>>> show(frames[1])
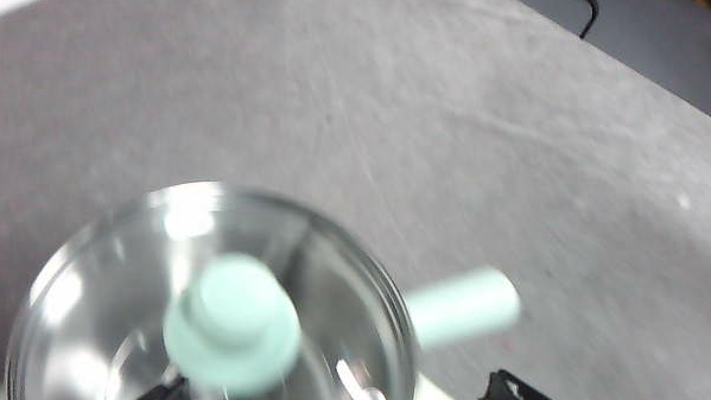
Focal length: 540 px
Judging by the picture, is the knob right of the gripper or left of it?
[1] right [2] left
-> [2]
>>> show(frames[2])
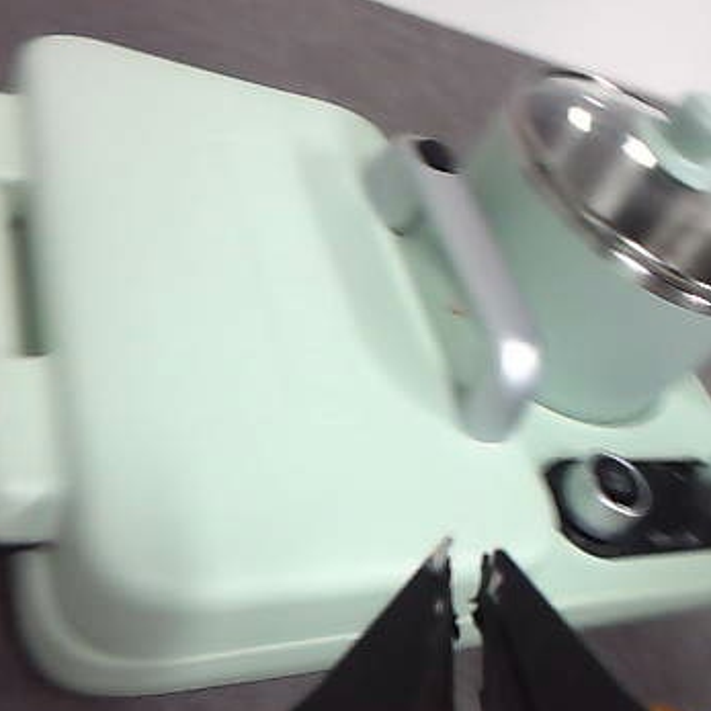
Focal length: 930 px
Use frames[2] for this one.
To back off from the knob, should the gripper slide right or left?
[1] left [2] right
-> [1]
